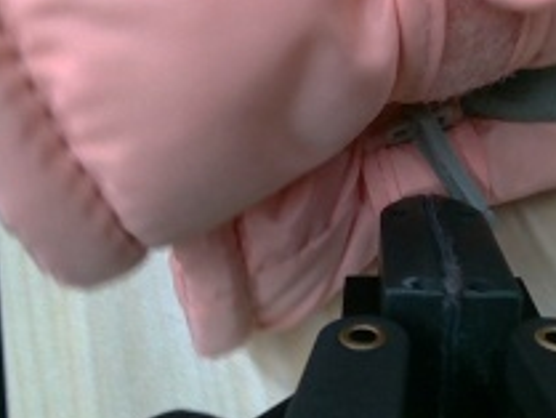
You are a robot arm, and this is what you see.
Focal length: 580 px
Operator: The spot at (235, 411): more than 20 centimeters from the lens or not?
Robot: no
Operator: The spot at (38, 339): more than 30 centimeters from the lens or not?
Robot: no
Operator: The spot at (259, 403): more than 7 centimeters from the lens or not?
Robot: yes
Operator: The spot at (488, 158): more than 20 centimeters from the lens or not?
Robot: no
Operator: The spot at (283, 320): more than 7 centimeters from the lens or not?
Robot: yes
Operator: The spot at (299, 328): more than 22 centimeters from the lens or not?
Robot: no
